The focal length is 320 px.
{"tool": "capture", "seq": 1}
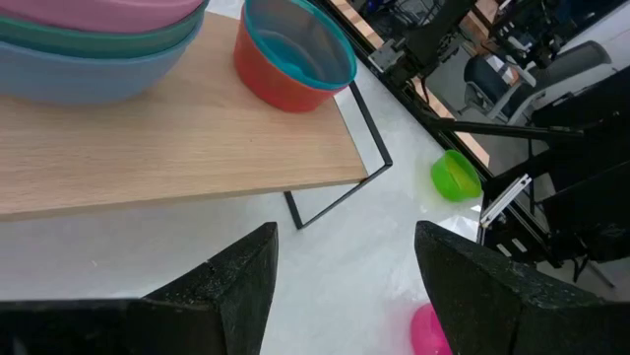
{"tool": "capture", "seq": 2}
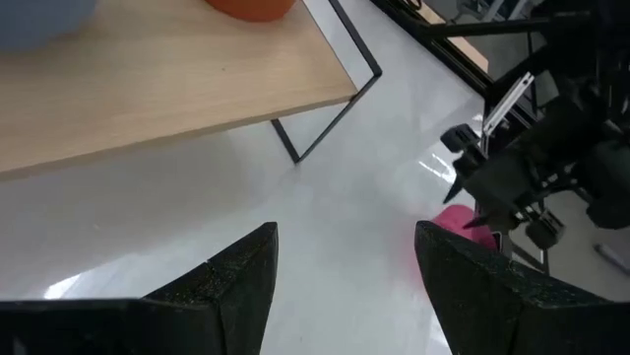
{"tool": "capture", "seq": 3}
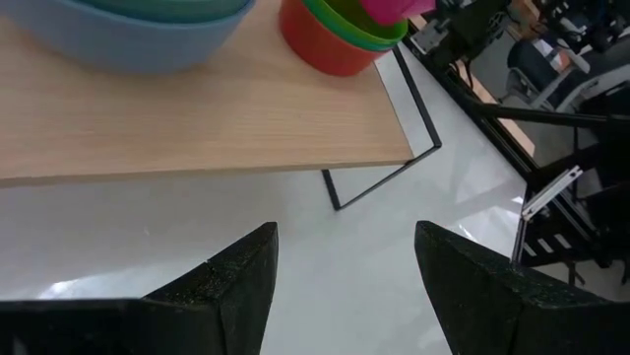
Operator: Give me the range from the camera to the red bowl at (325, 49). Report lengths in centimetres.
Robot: Somewhere near 27.2cm.
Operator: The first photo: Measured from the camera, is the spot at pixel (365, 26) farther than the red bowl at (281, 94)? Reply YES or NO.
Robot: YES.
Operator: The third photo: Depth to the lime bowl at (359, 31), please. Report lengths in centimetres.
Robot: Depth: 24.7cm.
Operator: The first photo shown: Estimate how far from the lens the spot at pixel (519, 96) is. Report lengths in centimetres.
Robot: Roughly 233.1cm.
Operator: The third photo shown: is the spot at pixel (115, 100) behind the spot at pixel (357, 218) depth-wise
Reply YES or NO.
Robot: NO.
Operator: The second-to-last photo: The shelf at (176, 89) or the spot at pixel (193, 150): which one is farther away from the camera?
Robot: I'd go with the spot at pixel (193, 150).
